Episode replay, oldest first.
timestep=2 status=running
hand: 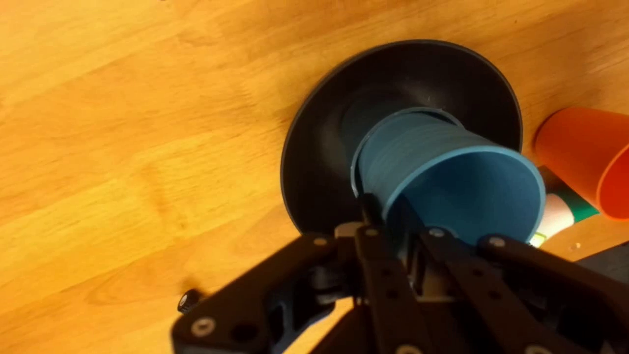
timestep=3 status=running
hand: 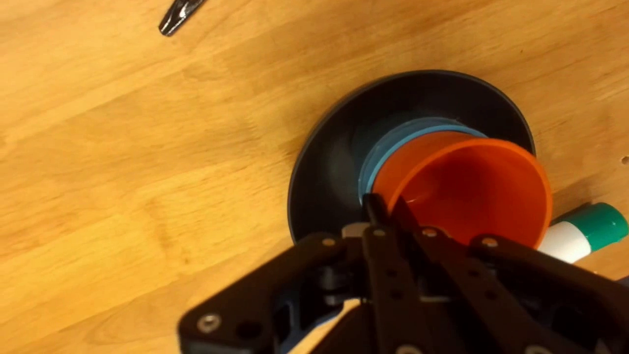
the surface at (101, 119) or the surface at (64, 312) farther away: The surface at (64, 312).
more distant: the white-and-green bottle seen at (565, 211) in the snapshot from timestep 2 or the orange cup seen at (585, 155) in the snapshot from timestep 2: The white-and-green bottle.
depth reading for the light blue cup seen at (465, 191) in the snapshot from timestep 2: 210mm.
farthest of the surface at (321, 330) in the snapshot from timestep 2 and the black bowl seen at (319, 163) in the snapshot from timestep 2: The black bowl seen at (319, 163) in the snapshot from timestep 2.
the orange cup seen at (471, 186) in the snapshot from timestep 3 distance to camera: 215mm.
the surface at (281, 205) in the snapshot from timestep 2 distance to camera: 323mm.
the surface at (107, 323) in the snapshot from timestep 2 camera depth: 356mm.
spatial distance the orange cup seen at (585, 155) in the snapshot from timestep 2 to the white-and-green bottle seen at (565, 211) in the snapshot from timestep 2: 81mm.
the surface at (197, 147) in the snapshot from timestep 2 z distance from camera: 286mm.
